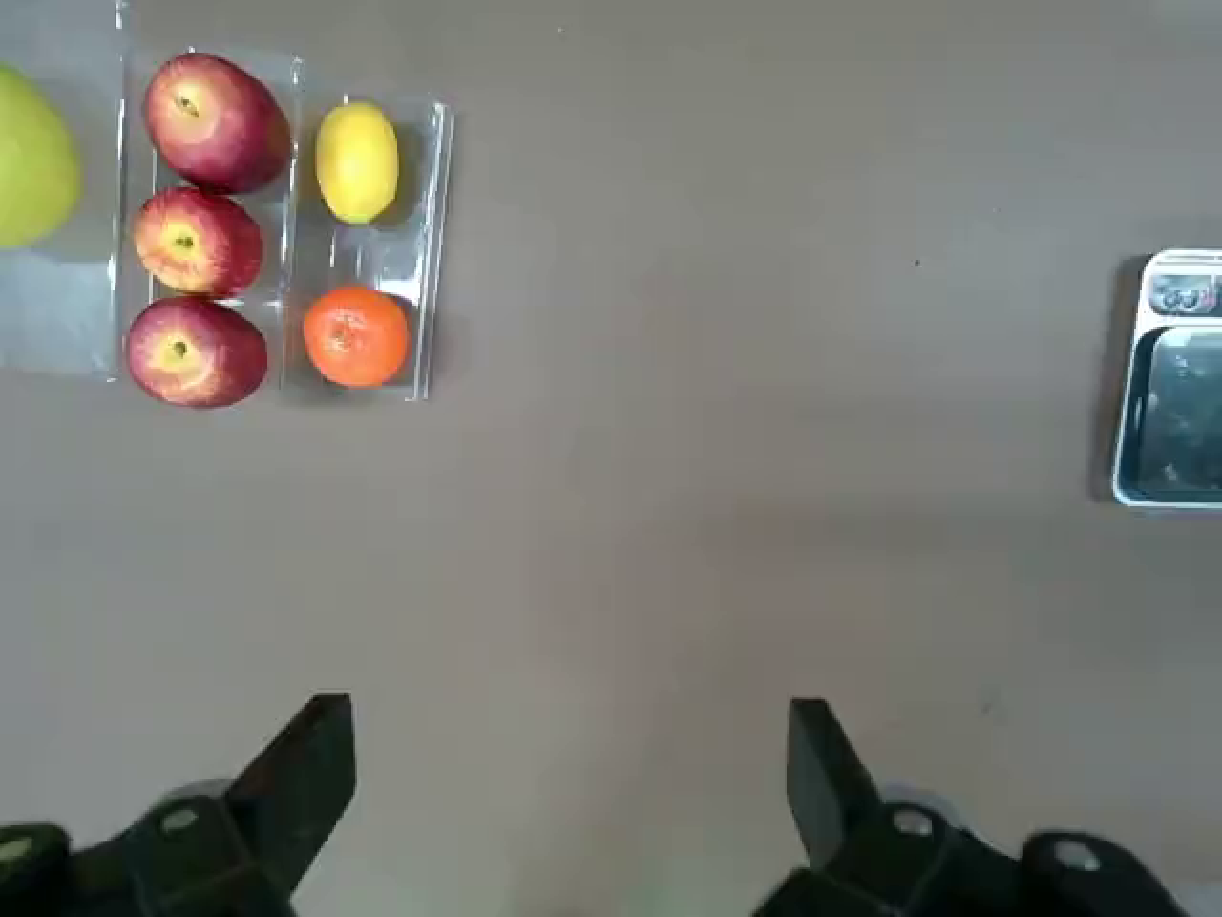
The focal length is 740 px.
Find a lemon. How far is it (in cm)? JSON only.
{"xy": [358, 148], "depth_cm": 50.6}
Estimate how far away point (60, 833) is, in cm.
9.7
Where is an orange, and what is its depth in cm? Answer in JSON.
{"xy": [358, 339], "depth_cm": 53.2}
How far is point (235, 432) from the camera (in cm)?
63.4
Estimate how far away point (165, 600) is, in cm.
66.3
